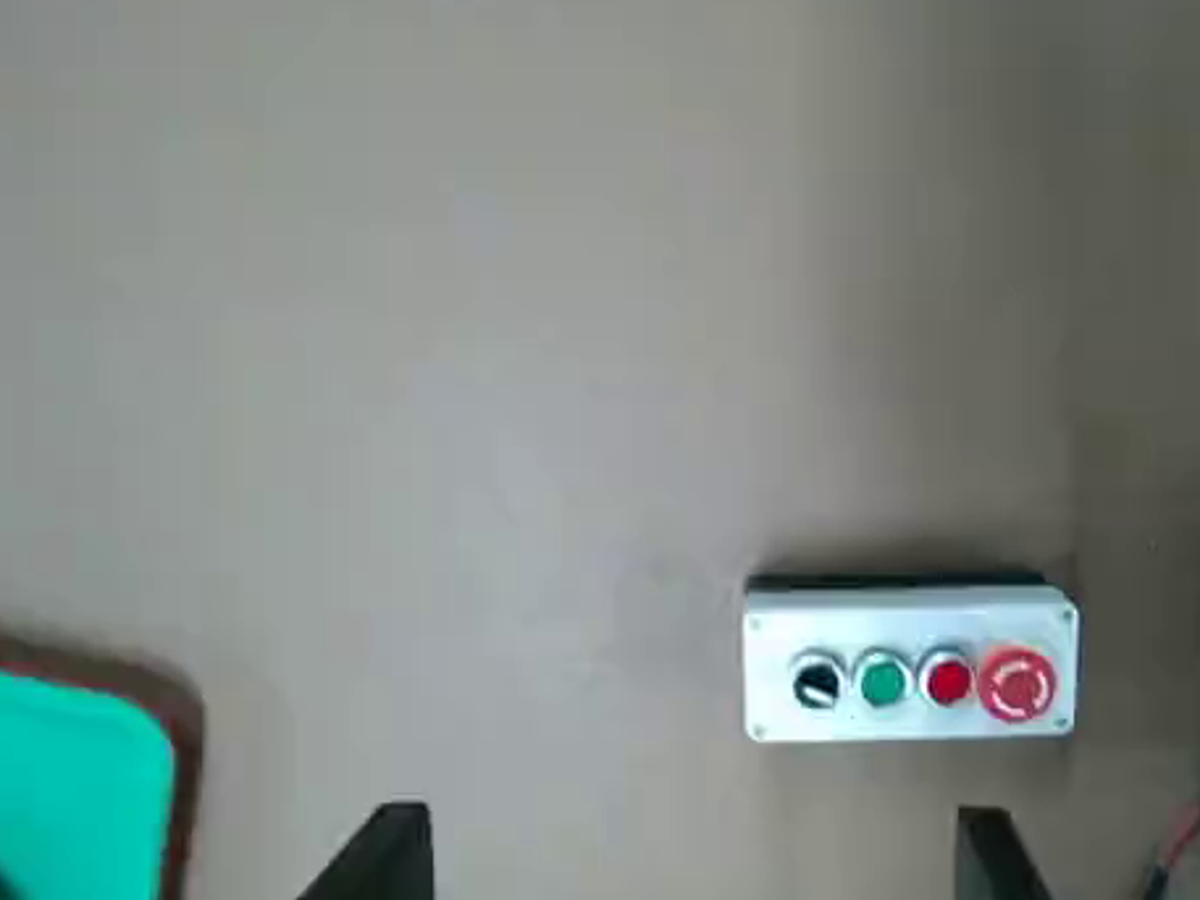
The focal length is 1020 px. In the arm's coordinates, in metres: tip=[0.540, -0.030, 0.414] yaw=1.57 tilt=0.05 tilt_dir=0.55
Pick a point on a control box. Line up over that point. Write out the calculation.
Control box: at (844, 659)
Where the gripper would land: (732, 469)
Gap right in the picture ≈ 0.056 m
Gap up in the picture ≈ -0.089 m
Picture right, in the arm's axes = (cos(yaw), sin(yaw)) = (cos(1.57), sin(1.57)) = (0.001, 1.000)
Picture up, in the arm's axes = (-sin(yaw), cos(yaw)) = (-1.000, 0.001)
Move = gap right · picture right + gap up · picture up = 0.056 · (0.001, 1.000) + (-0.089) · (-1.000, 0.001) = (0.089, 0.056) m
Target = tip + move = (0.540, -0.030) + (0.089, 0.056) = (0.629, 0.026) m
Length of the move = √(0.089² + 0.056²) = 0.105 m
Lined up to begin with (within 0.02 m)? 0.105 ≥ 0.02, so no
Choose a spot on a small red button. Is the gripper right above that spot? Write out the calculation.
Small red button: at (1020, 678)
Where the gripper would land: (732, 469)
Gap right in the picture ≈ 0.143 m
Gap up in the picture ≈ -0.095 m
Picture right, in the arm's axes = (cos(yaw), sin(yaw)) = (cos(1.57), sin(1.57)) = (0.001, 1.000)
Picture up, in the arm's axes = (-sin(yaw), cos(yaw)) = (-1.000, 0.001)
Move = gap right · picture right + gap up · picture up = 0.143 · (0.001, 1.000) + (-0.095) · (-1.000, 0.001) = (0.095, 0.143) m
Target = tip + move = (0.540, -0.030) + (0.095, 0.143) = (0.635, 0.113) m
Length of the move = √(0.095² + 0.143²) = 0.172 m
Lined up (within 0.02 m)? 0.172 ≥ 0.02, so no
